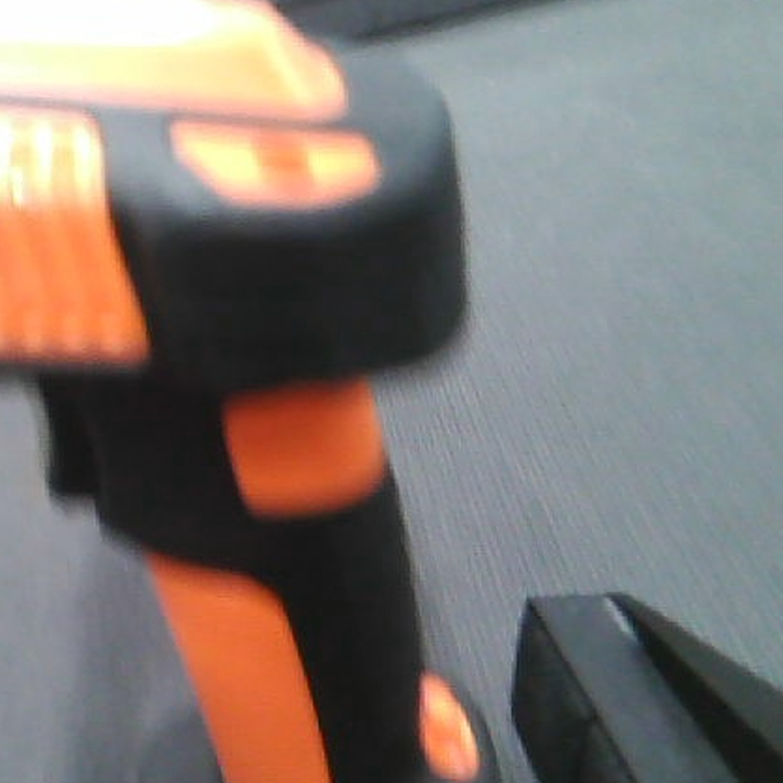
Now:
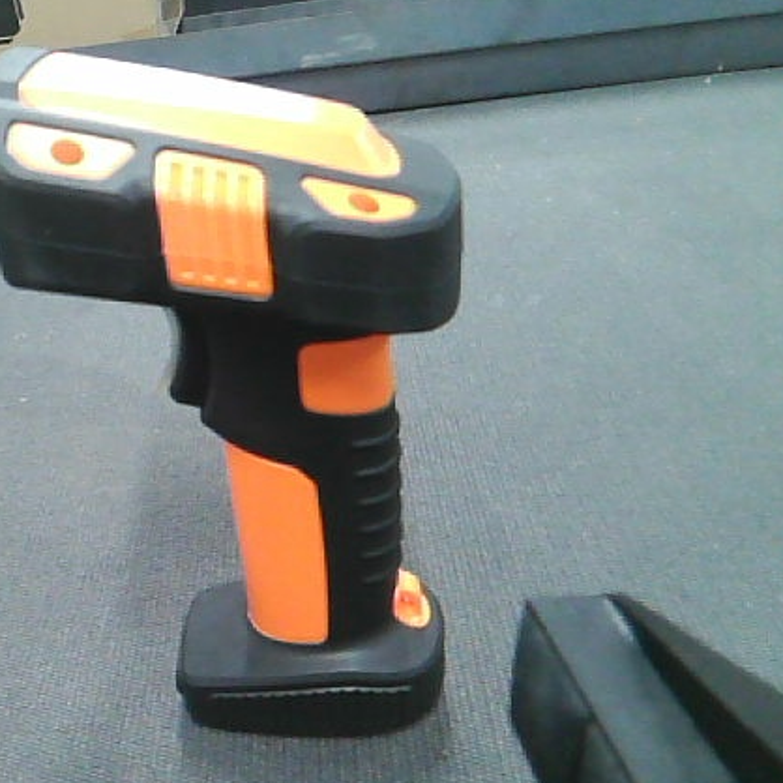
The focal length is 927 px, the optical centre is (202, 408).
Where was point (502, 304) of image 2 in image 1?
[508, 232]
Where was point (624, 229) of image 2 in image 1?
[637, 135]
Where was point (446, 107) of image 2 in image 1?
[423, 27]
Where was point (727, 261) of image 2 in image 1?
[760, 158]
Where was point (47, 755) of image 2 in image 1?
out of view
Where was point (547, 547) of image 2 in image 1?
[593, 516]
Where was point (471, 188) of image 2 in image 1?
[459, 109]
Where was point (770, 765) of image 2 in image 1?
on the gripper
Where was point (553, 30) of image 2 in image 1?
out of view
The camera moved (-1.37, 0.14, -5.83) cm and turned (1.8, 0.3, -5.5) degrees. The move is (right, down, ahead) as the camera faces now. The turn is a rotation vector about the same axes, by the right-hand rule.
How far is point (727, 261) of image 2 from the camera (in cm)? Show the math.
Same point in image 1: (760, 158)
Lens distortion: small
With the camera's turn undone = (760, 158) rotated by (-1.8, -0.3, 5.5) degrees = (769, 243)
Parallax in x = 769 - 727 = 42 px
Pixels from centre = 769 - 202 = 567 px
Depth = (focal length × move right - pixels from centre × move ahead) / parallax = (927 × (-1.37) - 567 × (-5.83)) / 42 = (-1269.99 - (-3305.61)) / 42 = 2035.62 / 42 = 48.5 cm
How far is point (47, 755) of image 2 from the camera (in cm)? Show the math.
Same point in image 1: out of view, so can't triangulate
Depth by eye ≈ 27.5 cm
